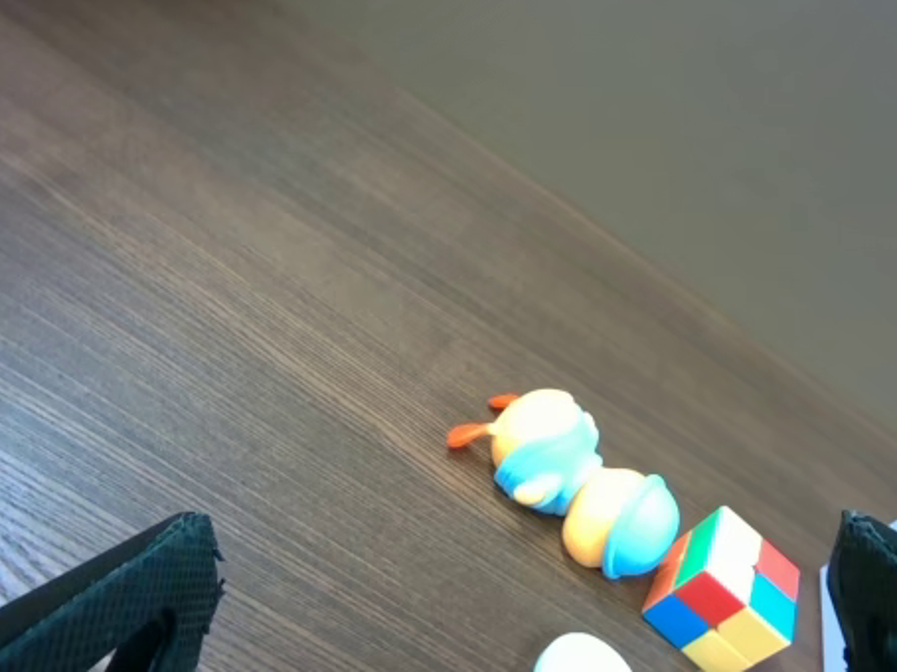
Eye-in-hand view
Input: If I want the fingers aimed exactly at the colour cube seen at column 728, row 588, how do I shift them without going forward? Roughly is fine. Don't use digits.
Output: Right: four inches, down: six inches
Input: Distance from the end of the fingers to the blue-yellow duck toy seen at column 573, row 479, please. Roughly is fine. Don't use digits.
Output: Nine inches
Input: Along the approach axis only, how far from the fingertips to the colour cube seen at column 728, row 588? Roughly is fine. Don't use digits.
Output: Five inches
